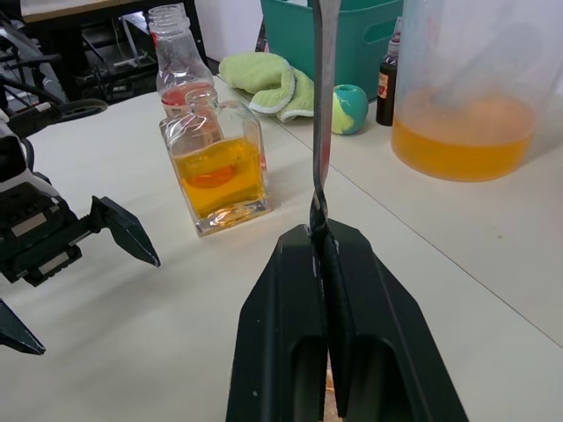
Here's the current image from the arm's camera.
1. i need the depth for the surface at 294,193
40.6 cm
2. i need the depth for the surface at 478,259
31.3 cm
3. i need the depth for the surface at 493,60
31.4 cm
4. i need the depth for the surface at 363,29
47.4 cm
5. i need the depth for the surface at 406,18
36.4 cm
